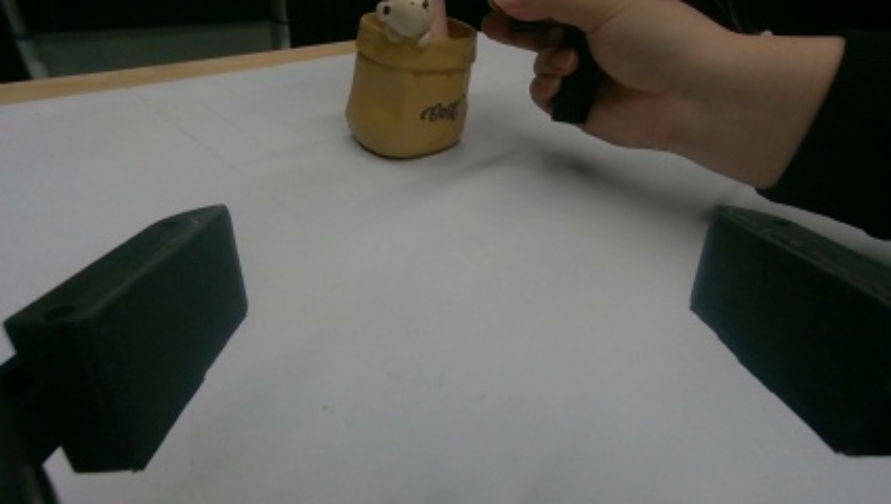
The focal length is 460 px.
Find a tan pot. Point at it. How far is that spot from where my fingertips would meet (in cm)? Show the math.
Where the fingertips would meet: pixel (466, 232), depth ≈ 10.8 cm
Tan pot: pixel (406, 108), depth ≈ 28.5 cm
Forward = object depth - fingertip depth = 28.5 - 10.8 = 17.7 cm
Right of the fingertips ≈ -2.9 cm
Down from the fingertips ≈ -8.6 cm
Total distance = sqrt(forward^2 + right^2 + down^2) = sqrt(17.7^2 + (-2.9)^2 + (-8.6)^2) = 19.9 cm
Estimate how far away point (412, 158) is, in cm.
31.5
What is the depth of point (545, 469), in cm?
15.2
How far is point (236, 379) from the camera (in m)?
0.163
